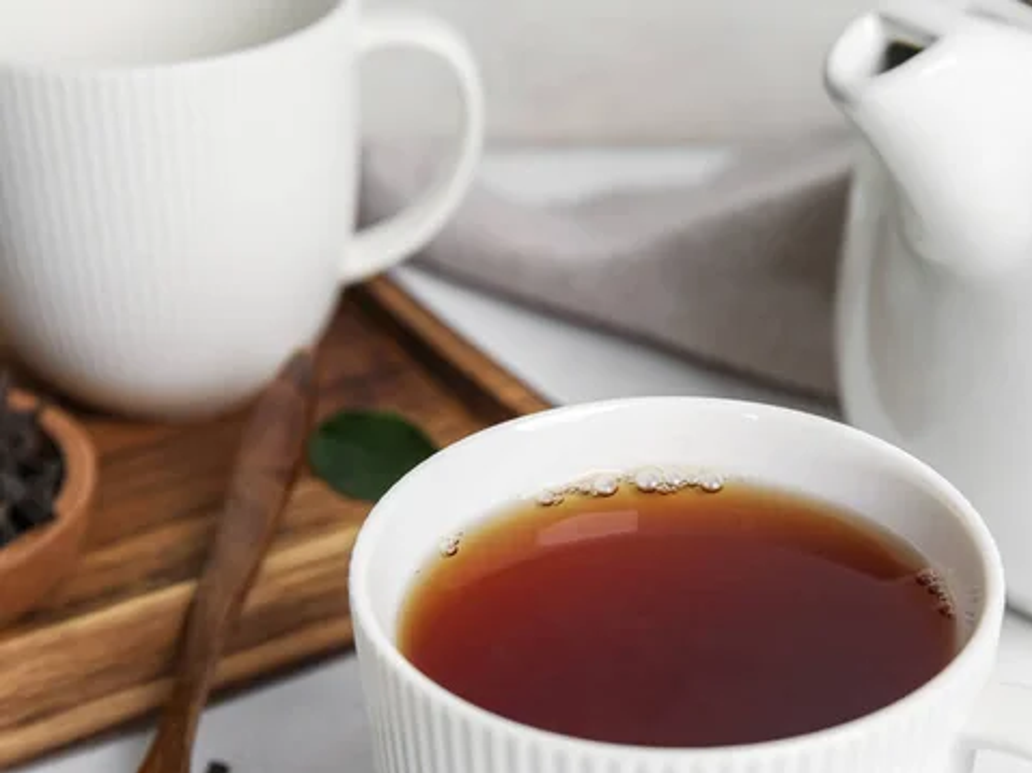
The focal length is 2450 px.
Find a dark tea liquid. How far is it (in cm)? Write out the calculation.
Position in the image: (677, 616)
Endpoints: (401, 621), (953, 621)
Size in the image = 953 - 401 = 552 px
True size: about 7.3 cm
Depth = focal length * true size / size in the image = 2450 * 7.3 / 552 = 32.4 cm
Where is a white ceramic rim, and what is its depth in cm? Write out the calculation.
Position in the image: (776, 746)
Endpoints: (350, 578), (1002, 584)
Size in the image = sqrt((1002 - 350)^2 + (584 - 578)^2) = 652 px
True size: about 8.1 cm
Depth = focal length * true size / size in the image = 2450 * 8.1 / 652 = 30.4 cm
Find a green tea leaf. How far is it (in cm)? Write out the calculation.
Position in the image: (367, 451)
Endpoints: (309, 457), (434, 444)
Size in the image = sqrt((434 - 309)^2 + (457 - 444)^2) = 126 px
True size: about 2.2 cm
Depth = focal length * true size / size in the image = 2450 * 2.2 / 126 = 42.8 cm
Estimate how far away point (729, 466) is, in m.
0.34
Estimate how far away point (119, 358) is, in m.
0.43
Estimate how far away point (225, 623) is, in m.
0.38
